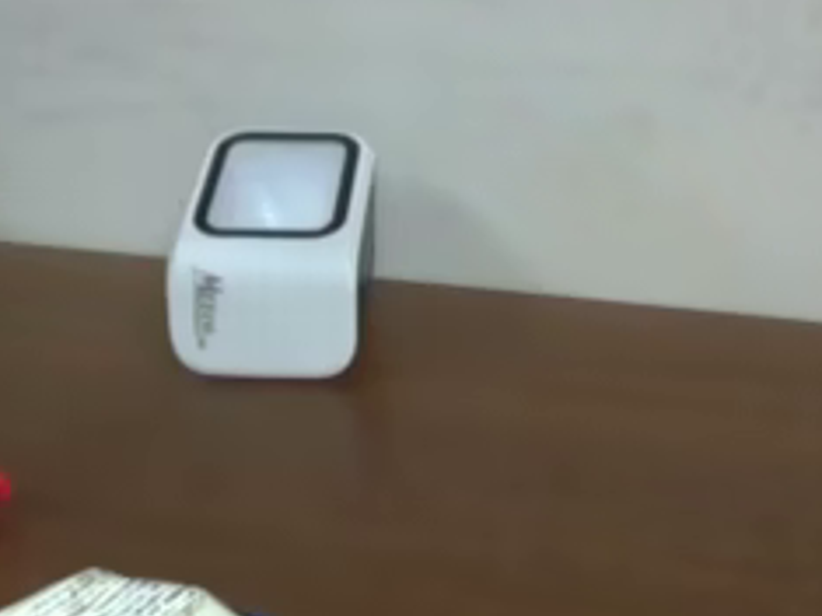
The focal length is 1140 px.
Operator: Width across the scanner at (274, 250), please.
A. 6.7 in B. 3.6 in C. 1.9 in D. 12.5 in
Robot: B
